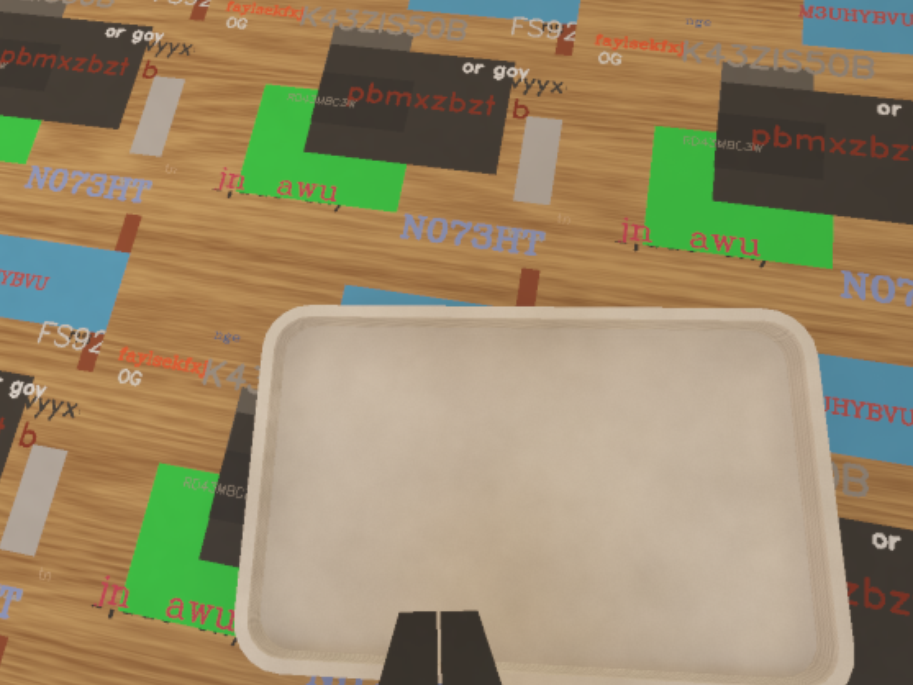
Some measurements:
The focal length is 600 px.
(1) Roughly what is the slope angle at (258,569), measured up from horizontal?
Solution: 85 degrees.
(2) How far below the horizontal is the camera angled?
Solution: 74 degrees.
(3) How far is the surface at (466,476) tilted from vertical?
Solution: 90 degrees.
